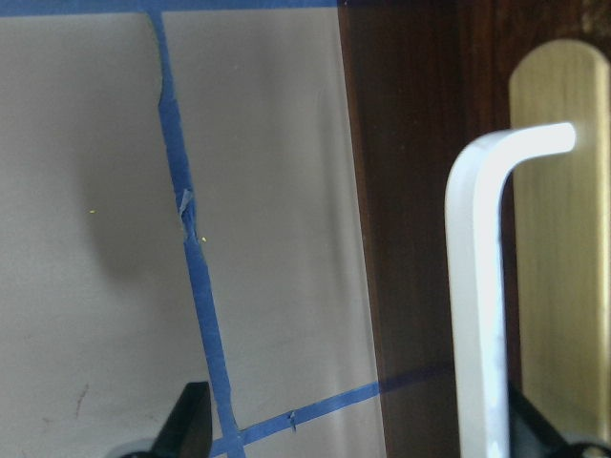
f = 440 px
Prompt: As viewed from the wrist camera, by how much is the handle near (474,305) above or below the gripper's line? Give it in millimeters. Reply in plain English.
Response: 42mm up.

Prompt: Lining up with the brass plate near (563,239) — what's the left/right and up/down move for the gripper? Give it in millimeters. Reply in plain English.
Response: Adjust 58mm right and 59mm up.

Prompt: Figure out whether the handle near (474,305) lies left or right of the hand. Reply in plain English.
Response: Right, judging by the image.

